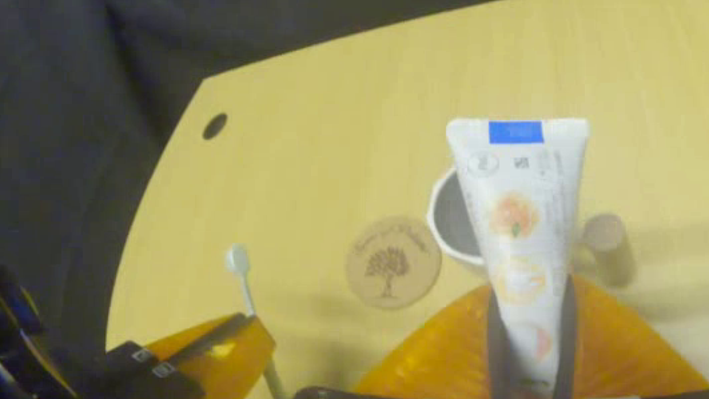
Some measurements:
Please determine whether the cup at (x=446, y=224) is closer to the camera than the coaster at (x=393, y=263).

Yes

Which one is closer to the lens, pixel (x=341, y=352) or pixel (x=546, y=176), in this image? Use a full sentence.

Depth-wise, of pixel (x=341, y=352) and pixel (x=546, y=176), the nearer is pixel (x=546, y=176).

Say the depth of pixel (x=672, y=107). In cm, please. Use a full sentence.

From the viewpoint of this photo, pixel (x=672, y=107) is 28.0 cm away.

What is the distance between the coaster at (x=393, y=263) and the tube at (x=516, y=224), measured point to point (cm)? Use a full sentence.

The Euclidean distance from the coaster at (x=393, y=263) to the tube at (x=516, y=224) measures 24.3 cm.

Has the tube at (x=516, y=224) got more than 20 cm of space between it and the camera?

No

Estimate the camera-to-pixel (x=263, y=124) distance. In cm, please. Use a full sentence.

Pixel (x=263, y=124) sits 56.0 cm from the camera.

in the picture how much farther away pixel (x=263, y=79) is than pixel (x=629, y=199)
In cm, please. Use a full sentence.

Taking pixel (x=629, y=199) as the reference, pixel (x=263, y=79) is farther away by 36.1 cm.

